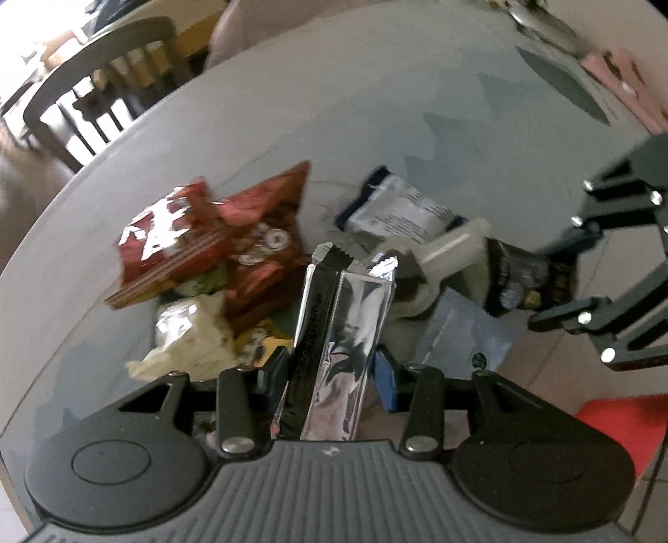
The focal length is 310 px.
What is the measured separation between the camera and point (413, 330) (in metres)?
0.21

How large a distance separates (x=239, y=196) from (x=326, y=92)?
183 millimetres

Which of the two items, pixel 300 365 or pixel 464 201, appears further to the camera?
pixel 464 201

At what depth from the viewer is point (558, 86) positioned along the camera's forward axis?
0.30 meters

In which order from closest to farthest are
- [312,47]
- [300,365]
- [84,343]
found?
[300,365] < [84,343] < [312,47]

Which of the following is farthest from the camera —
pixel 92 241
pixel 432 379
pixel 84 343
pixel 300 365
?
pixel 92 241

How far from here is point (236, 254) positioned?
0.19 metres

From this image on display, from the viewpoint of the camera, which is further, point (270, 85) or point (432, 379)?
point (270, 85)

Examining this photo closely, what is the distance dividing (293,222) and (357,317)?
3.24 inches

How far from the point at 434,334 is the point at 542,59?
499mm

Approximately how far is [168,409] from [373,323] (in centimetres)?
9.9

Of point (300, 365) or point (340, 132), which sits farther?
point (340, 132)

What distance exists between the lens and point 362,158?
10.12 inches

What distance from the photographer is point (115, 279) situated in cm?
23.2

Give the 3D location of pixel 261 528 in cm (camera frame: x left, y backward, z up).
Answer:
(1.1, -3.8, -4.0)

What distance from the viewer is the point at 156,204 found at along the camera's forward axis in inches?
8.74

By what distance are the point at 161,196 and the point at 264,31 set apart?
0.45 metres

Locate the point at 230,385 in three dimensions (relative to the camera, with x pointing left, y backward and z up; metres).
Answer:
(0.031, -0.089, -0.033)

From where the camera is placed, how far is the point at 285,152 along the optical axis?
0.26 meters

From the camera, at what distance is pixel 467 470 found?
0.05 meters

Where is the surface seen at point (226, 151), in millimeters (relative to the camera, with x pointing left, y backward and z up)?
(98, -268, 121)

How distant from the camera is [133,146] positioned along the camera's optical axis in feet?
0.93

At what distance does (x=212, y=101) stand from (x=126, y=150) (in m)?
0.12
